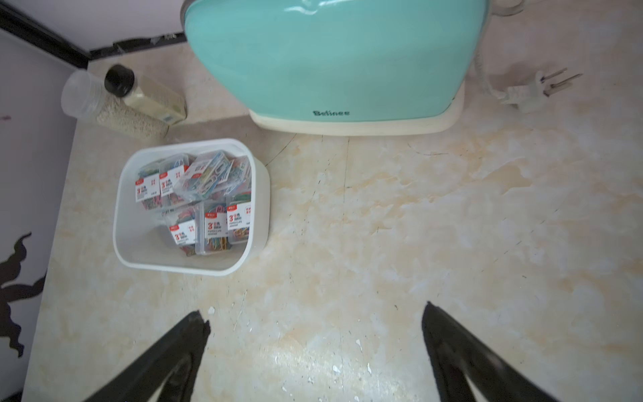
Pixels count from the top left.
Q1. Tell me whether the jaws would still fall short of the white storage box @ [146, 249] once pushed 40 centimeters along their axis.
A1. No.

Q2. How much do the fingers need to go left or right to get in line with the white storage box? Use a full sentence.
A2. The off-center distance of the white storage box from the gripper centerline is 27.4 centimeters left.

